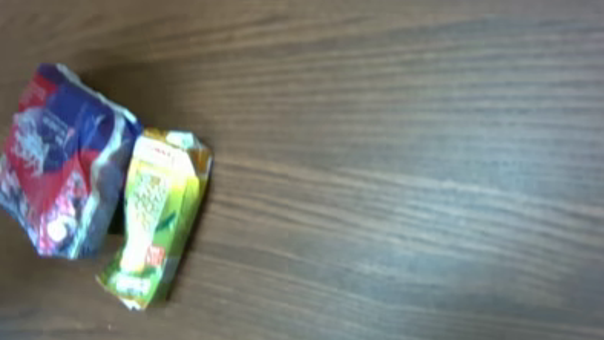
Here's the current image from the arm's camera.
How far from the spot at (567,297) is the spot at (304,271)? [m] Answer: about 0.18 metres
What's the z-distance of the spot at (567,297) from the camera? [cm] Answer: about 32 centimetres
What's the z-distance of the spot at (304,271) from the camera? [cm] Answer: about 37 centimetres
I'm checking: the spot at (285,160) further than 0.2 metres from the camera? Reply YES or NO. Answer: YES
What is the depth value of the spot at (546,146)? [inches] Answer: about 13 inches
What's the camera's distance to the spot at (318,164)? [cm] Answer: about 38 centimetres
